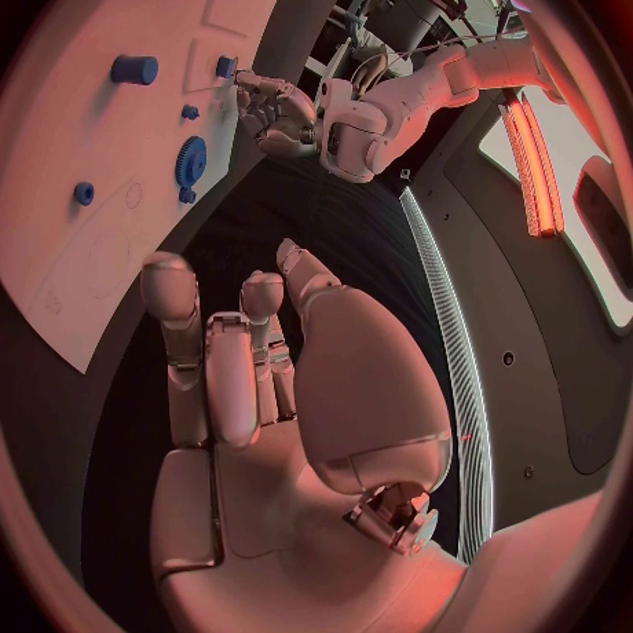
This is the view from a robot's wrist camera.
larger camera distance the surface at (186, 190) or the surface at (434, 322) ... surface at (434, 322)
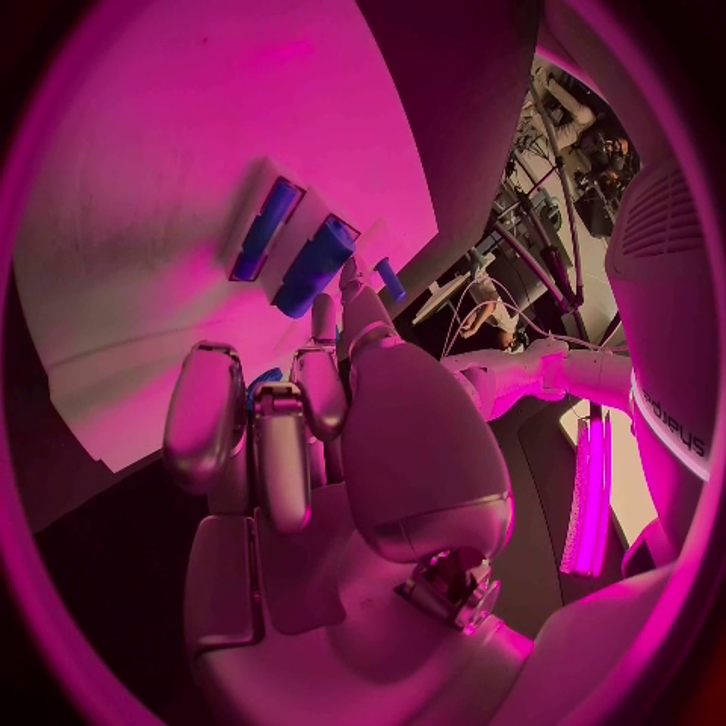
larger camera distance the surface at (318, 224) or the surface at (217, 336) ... surface at (217, 336)
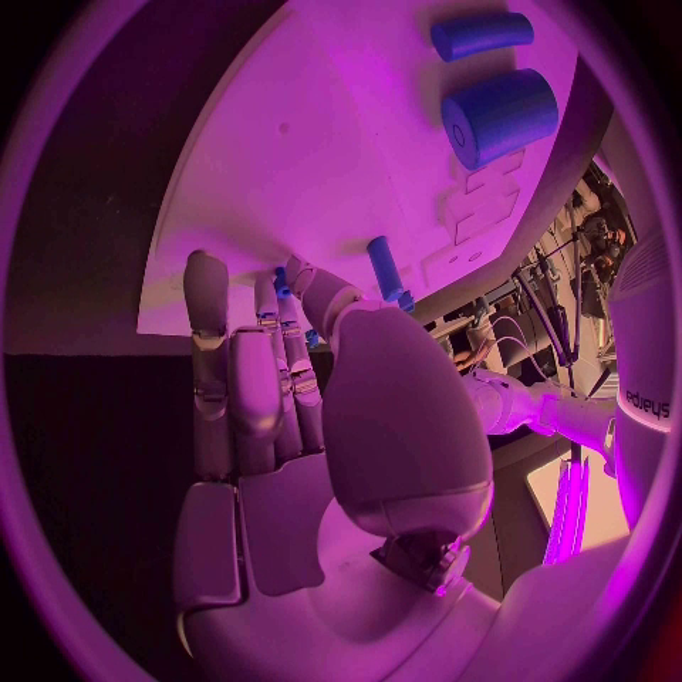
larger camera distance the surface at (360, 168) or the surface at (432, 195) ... surface at (432, 195)
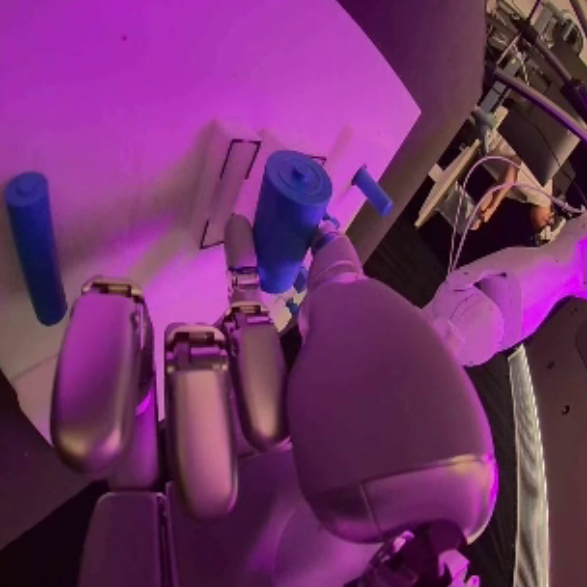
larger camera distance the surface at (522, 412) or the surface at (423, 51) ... surface at (522, 412)
